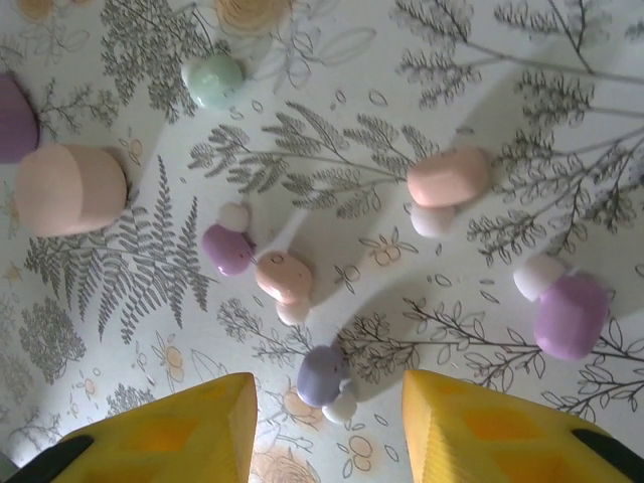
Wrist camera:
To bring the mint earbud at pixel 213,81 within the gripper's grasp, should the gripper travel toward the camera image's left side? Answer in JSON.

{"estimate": "yes"}

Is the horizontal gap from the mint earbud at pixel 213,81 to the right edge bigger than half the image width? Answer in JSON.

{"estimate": "yes"}

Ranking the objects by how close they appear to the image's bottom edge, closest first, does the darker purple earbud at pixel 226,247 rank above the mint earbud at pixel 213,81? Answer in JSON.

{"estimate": "yes"}

